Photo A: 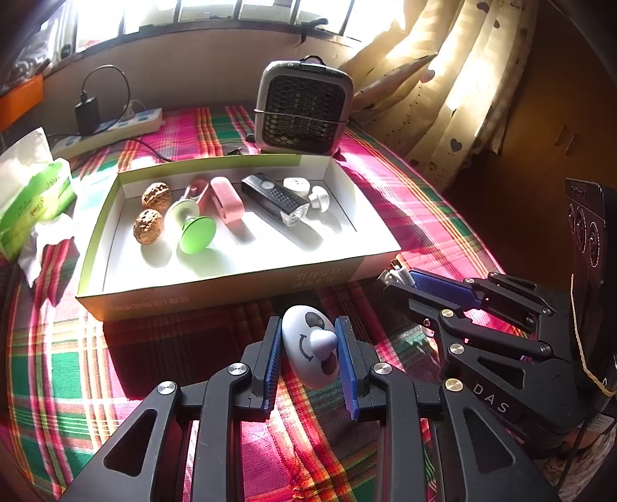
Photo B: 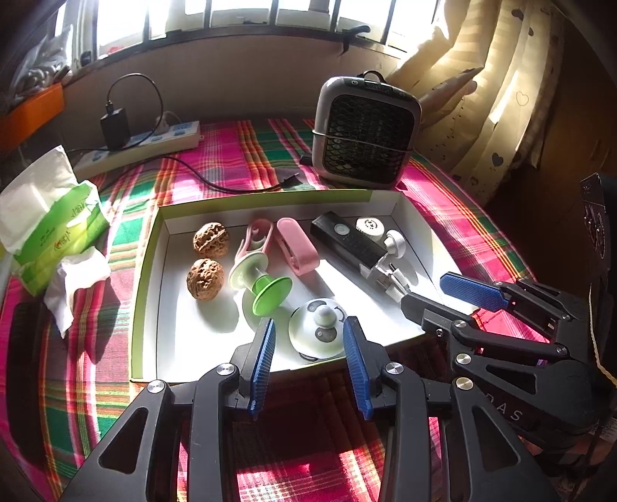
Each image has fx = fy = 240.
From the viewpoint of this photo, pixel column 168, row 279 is 169mm away.
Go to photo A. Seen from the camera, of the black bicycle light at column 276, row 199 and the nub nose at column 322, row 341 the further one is the black bicycle light.
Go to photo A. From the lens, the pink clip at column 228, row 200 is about 191mm away.
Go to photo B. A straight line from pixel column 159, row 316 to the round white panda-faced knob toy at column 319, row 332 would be 117mm long.
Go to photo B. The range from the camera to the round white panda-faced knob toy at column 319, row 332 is 139mm.
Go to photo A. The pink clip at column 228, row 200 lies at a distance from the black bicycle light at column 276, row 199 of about 43mm.
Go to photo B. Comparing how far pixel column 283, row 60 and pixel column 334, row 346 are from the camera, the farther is pixel column 283, row 60.
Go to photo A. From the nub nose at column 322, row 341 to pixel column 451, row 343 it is 63mm.
